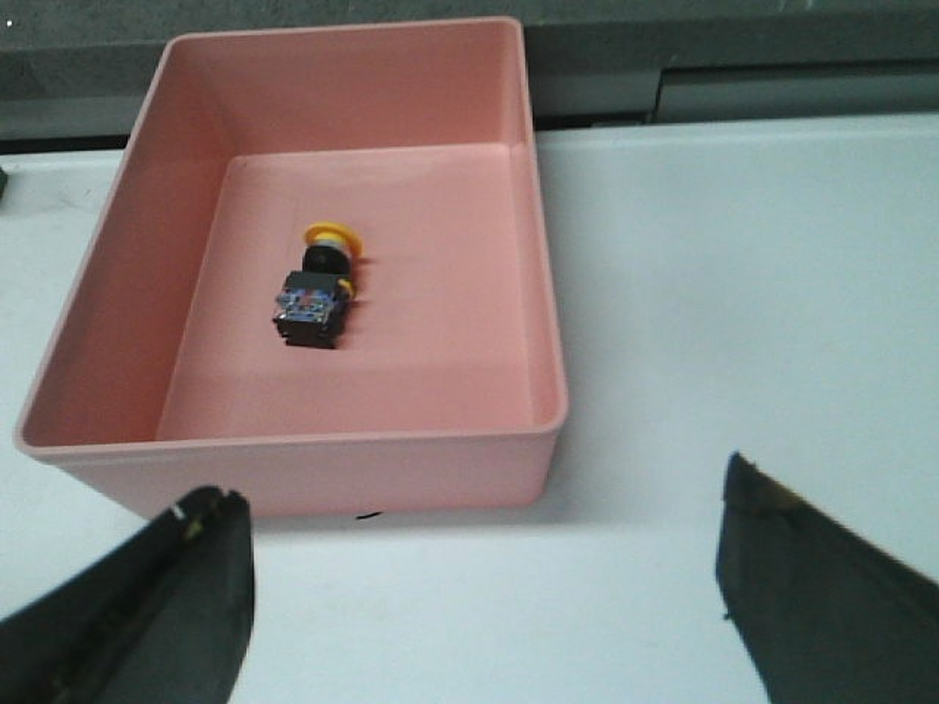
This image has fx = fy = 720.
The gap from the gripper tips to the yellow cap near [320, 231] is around 37.5 cm.
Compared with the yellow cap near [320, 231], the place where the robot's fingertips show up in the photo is lower.
